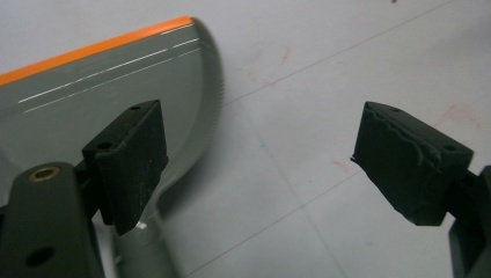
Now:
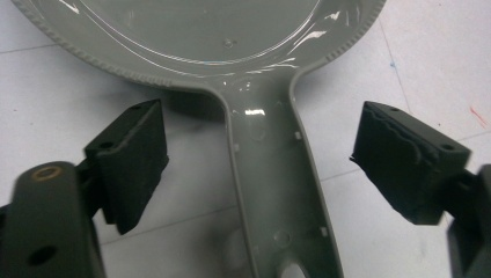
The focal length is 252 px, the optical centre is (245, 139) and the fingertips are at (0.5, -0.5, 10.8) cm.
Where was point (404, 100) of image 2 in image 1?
[278, 170]
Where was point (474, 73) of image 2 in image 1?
[329, 132]
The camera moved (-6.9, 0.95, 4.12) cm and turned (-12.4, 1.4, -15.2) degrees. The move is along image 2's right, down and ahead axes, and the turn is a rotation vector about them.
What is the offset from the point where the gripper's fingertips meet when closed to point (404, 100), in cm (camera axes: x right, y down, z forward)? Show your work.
Match in image 1: (278, 170)
Lens distortion: small
With the camera's turn undone = (278, 170) rotated by (12.4, -1.4, 15.2) degrees = (270, 123)
Disparity in x = 270 - 404 = -134 px
Pixels from centre = 270 - 245 = 25 px
Depth = (focal length * move right - pixels from centre * move ahead) / disparity = (252 * (-6.9) - 25 * 4.12) / (-134) = (-1738.8 - 103) / (-134) = -1841.8 / (-134) = 13.7 cm
Right of the camera = (x - centre x) * depth / focal length = (404 - 245) * 13.7 / 252 = 8.6 cm
Down from the camera = (y - centre y) * depth / focal length = (100 - 139) * 13.7 / 252 = -2.1 cm
Offset = (right, down, depth) - fingertips = (8.6, -2.1, 13.7) - (0.5, -0.5, 10.8) = (8.1, -1.6, 2.9) cm
Is that point where the fingertips would close? no
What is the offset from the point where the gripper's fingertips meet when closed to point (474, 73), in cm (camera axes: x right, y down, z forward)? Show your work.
Match in image 1: (329, 132)
Lens distortion: small
With the camera's turn undone = (329, 132) rotated by (12.4, -1.4, 15.2) degrees = (330, 99)
Disparity in x = 330 - 474 = -144 px
Pixels from centre = 330 - 245 = 85 px
Depth = (focal length * move right - pixels from centre * move ahead) / disparity = (252 * (-6.9) - 85 * 4.12) / (-144) = (-1738.8 - 350.2) / (-144) = -2089 / (-144) = 14.5 cm
Right of the camera = (x - centre x) * depth / focal length = (474 - 245) * 14.5 / 252 = 13.2 cm
Down from the camera = (y - centre y) * depth / focal length = (73 - 139) * 14.5 / 252 = -3.8 cm
Offset = (right, down, depth) - fingertips = (13.2, -3.8, 14.5) - (0.5, -0.5, 10.8) = (12.7, -3.3, 3.7) cm
Is that point where the fingertips would close? no
